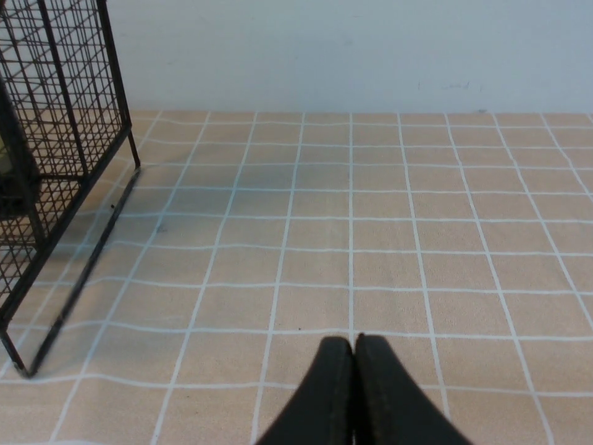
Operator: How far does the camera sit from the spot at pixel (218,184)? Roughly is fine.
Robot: From the lens, the spot at pixel (218,184) is about 0.51 meters away.
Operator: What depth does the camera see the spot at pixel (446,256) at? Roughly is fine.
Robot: Seen from the camera, the spot at pixel (446,256) lies at a depth of 0.41 meters.
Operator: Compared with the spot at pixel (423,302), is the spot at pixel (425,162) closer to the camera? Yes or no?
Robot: no
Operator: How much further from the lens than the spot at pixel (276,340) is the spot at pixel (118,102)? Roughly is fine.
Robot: The depth gap between the spot at pixel (276,340) and the farther spot at pixel (118,102) is 0.15 meters.
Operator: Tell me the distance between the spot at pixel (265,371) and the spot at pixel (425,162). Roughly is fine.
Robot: The direct distance between the spot at pixel (265,371) and the spot at pixel (425,162) works out to 0.28 meters.
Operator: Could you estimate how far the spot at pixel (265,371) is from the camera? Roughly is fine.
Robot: Looking through the camera, the spot at pixel (265,371) is about 0.33 meters away.
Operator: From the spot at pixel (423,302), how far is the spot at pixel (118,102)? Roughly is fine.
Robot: The direct distance between the spot at pixel (423,302) and the spot at pixel (118,102) works out to 0.31 meters.
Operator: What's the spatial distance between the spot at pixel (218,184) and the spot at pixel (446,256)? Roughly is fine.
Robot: Measured in 3D, the distance from the spot at pixel (218,184) to the spot at pixel (446,256) is 0.21 meters.
